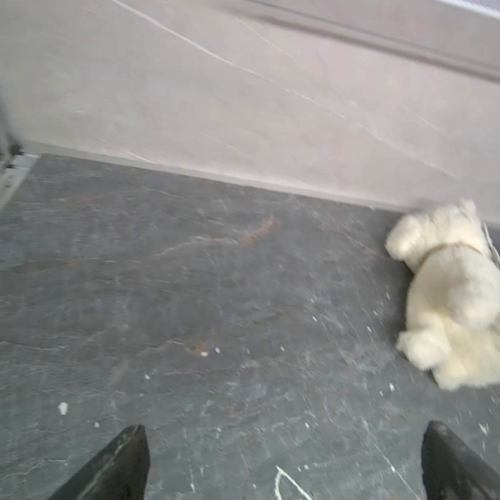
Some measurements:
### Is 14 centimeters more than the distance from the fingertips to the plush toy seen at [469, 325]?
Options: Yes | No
No

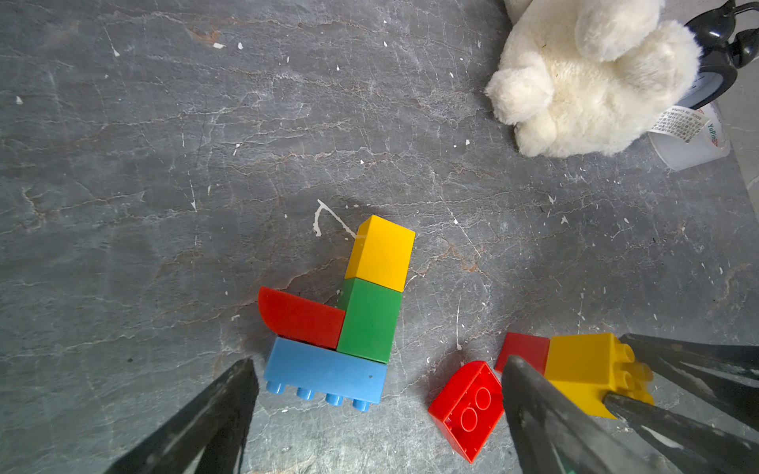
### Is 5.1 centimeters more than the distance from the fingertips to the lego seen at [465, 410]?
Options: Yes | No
No

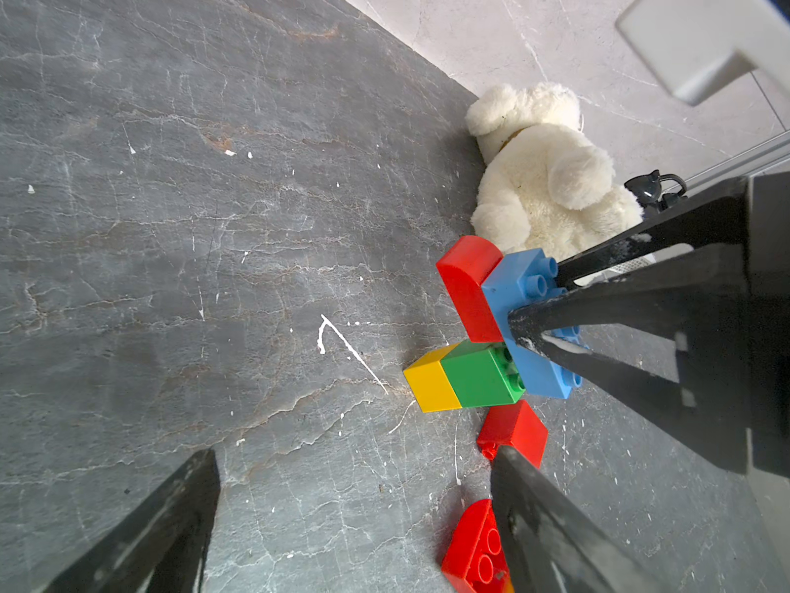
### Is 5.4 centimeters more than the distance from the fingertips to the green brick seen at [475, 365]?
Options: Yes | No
No

